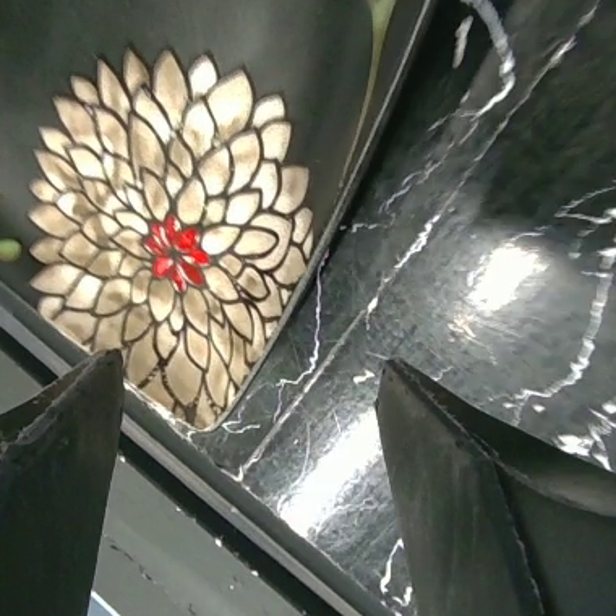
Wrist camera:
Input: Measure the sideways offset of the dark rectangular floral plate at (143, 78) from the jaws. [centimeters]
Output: 3 centimeters left.
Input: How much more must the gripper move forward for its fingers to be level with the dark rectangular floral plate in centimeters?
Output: ~11 centimeters.
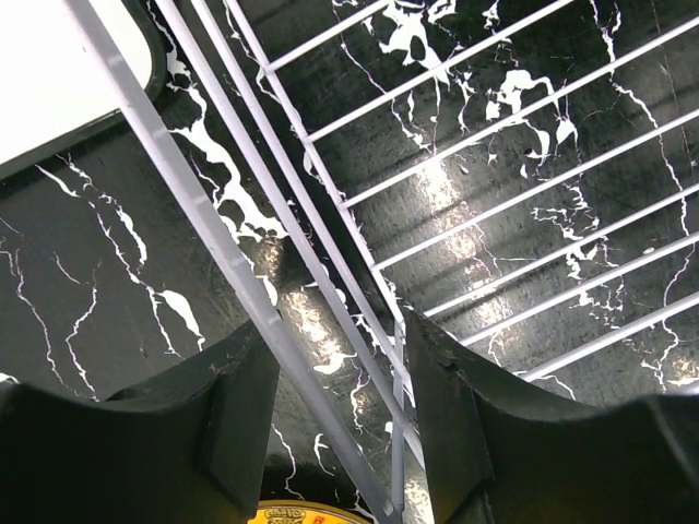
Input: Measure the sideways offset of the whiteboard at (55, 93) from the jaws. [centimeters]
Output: 11 centimeters left.
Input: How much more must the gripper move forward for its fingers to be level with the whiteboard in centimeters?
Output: ~7 centimeters.
